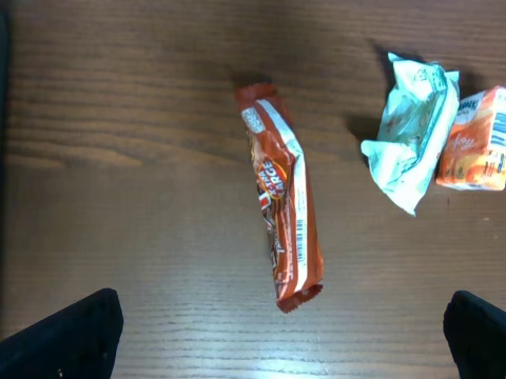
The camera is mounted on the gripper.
| distance from fingertips to the teal packet at x=422, y=103 | 216 millimetres |
| the small orange packet at x=473, y=167 left/right of gripper | right |
| the small orange packet at x=473, y=167 distance along gripper axis | 160 millimetres |
| approach-axis distance from fingertips to the brown snack bar at x=279, y=164 | 167 millimetres |
